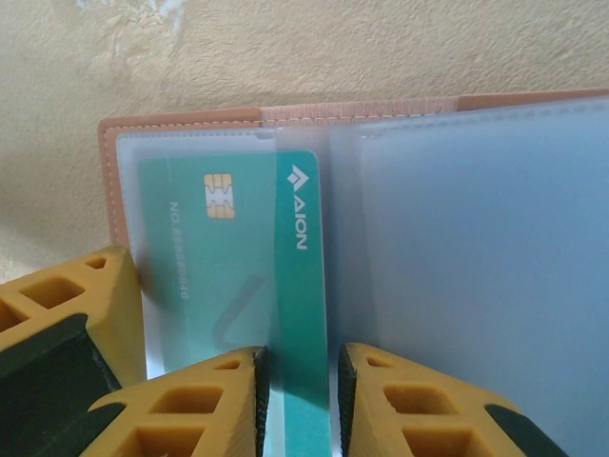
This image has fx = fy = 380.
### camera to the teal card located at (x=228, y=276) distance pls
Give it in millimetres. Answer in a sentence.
The depth is 97 mm.

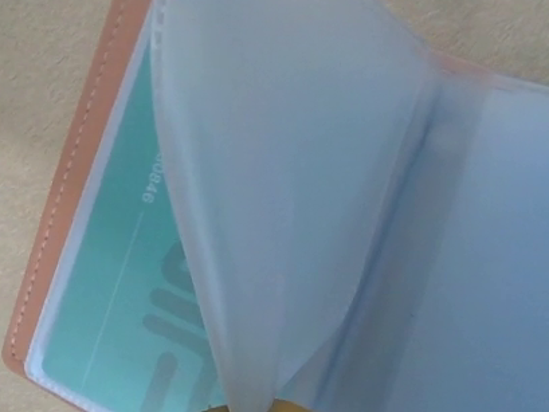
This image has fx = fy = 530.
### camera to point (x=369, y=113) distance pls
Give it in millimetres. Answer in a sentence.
The depth is 109 mm.

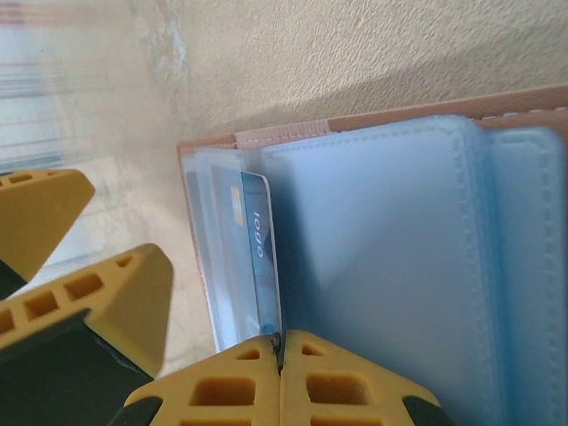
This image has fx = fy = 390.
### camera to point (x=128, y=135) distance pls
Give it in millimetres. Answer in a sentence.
The depth is 239 mm.

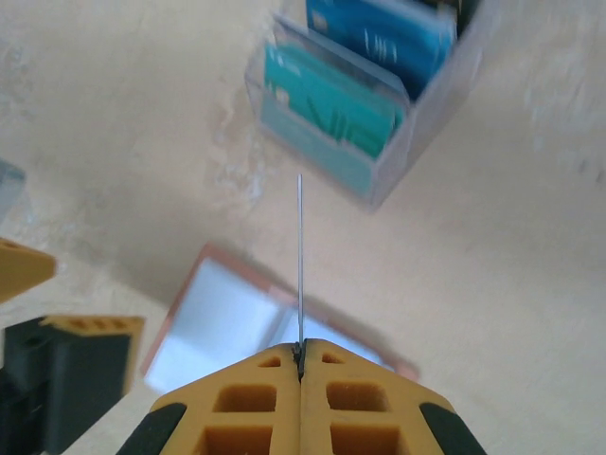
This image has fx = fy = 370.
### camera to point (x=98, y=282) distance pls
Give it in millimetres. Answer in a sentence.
The depth is 292 mm.

